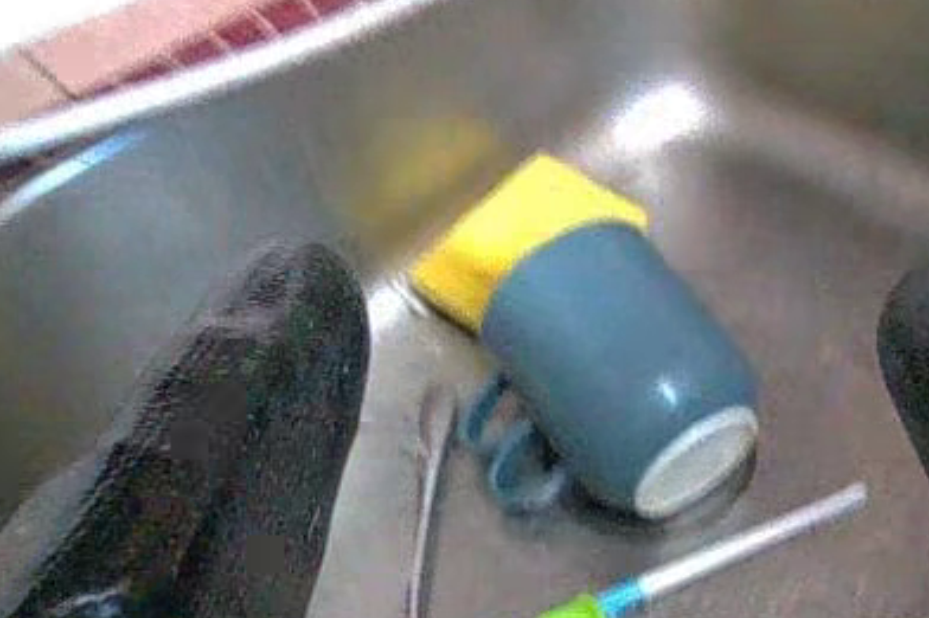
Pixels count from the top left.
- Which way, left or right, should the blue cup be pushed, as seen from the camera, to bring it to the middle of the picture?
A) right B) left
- B
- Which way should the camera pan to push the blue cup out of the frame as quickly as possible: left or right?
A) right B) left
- B
